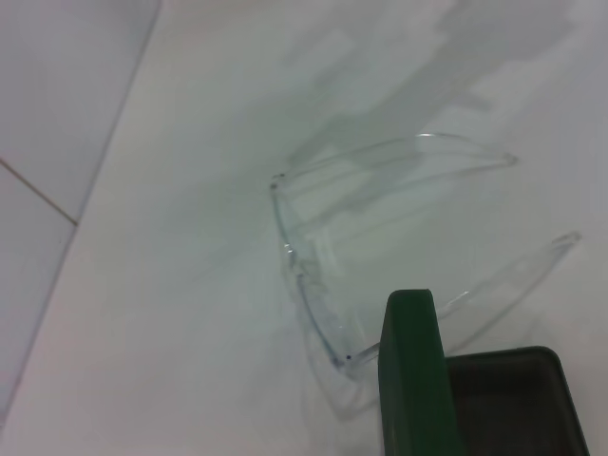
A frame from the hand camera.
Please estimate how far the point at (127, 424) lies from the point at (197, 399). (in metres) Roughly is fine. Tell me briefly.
About 0.05 m.
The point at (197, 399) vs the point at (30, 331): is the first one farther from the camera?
no
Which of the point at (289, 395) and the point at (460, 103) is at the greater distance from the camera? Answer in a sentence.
The point at (460, 103), it's more distant.
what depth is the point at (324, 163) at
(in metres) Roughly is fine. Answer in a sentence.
I'd estimate 0.42 m.
